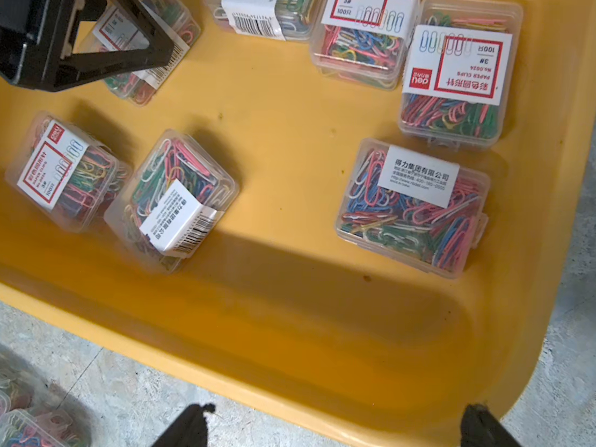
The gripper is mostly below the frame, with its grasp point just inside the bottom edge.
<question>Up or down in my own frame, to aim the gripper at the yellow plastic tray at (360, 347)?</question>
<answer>Down.</answer>
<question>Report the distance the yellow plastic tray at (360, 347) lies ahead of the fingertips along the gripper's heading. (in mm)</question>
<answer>87 mm.</answer>
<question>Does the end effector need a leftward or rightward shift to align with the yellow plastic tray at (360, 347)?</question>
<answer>Right.</answer>
